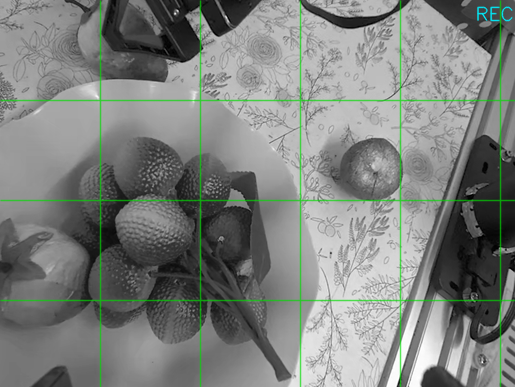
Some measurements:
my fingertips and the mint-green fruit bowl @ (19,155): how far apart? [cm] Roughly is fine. Around 20 centimetres
